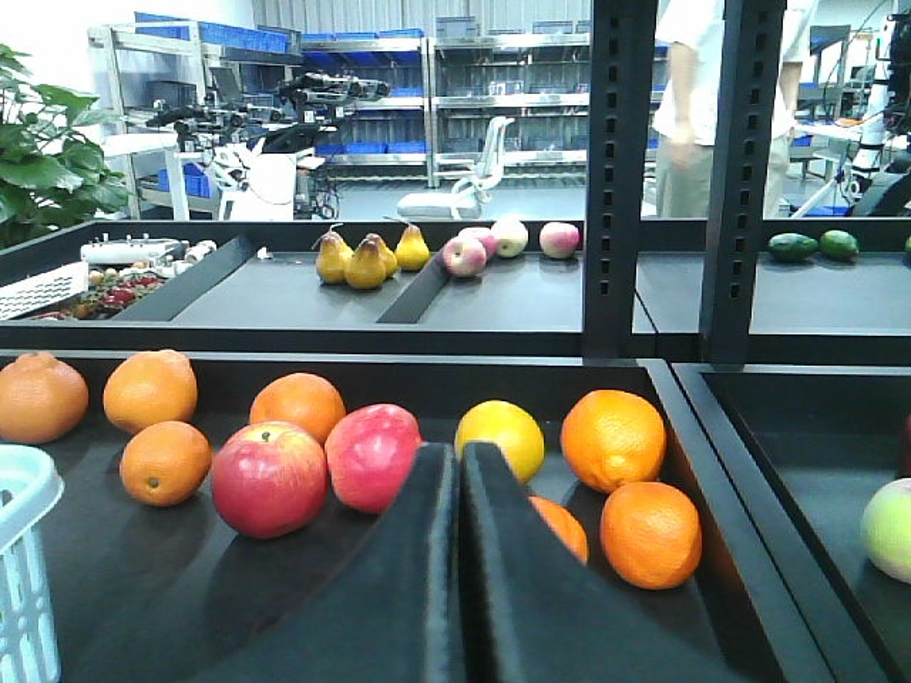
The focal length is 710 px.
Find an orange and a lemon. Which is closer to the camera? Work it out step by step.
Orange: at (43, 390), depth: about 73.8 cm
Lemon: at (501, 423), depth: about 62.7 cm
Comparison: 62.7 < 73.8
Answer: lemon
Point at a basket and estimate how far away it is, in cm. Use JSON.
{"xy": [30, 480], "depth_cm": 40.2}
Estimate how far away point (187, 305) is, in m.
1.224
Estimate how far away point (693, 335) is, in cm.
83.9
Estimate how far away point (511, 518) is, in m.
0.090
